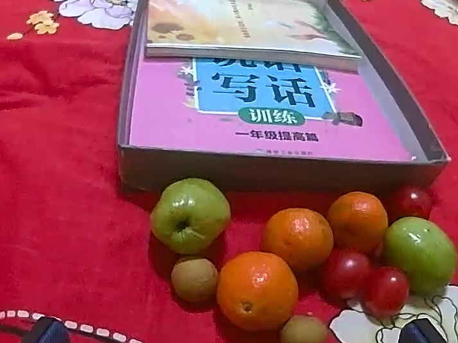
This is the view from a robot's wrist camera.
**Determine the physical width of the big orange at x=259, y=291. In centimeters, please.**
4.0cm

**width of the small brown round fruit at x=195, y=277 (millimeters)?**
24mm

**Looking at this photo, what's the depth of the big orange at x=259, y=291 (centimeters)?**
18.5cm

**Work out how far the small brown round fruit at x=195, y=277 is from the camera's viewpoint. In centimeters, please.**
20.0cm

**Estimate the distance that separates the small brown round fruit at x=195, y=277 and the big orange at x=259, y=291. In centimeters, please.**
3.6cm

